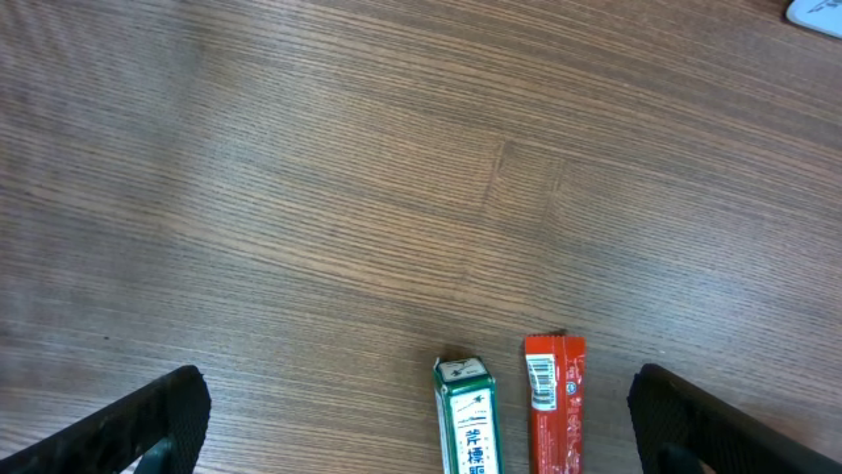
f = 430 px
### Please report the distance between the lens and the red stick pack located at [554, 350].
A: 247 mm
B: 580 mm
C: 379 mm
D: 889 mm
A

### does the gripper need to shift left to line up with the red stick pack located at [554, 350]
A: Yes
B: No
B

### Compute the distance between the fingertips and the green box located at [466, 386].
A: 93 mm
B: 136 mm
B

